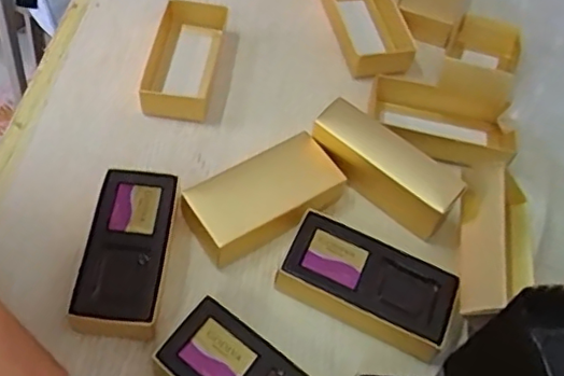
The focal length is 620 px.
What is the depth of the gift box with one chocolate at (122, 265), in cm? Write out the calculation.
Edge pixels: (136, 170), (108, 336)
Actual span ≈ 11.8 cm
Span in the image = √((136 - 108)² + (336 - 170)²) = 168 px
Distance from the camera = focal length × actual span / span in the image = 620 × 11.8 / 168 = 43.5 cm
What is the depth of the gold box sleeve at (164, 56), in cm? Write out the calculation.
Edge pixels: (193, 1), (168, 119)
Actual span ≈ 10.8 cm
Span in the image = √((193 - 168)² + (119 - 1)²) = 121 px
Distance from the camera = focal length × actual span / span in the image = 620 × 10.8 / 121 = 55.3 cm
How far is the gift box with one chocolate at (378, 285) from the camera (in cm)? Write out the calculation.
Edge pixels: (290, 245), (449, 323)
Actual span ≈ 12.2 cm
Span in the image = √((449 - 290)² + (323 - 245)²) = 177 px
Distance from the camera = focal length × actual span / span in the image = 620 × 12.2 / 177 = 42.7 cm
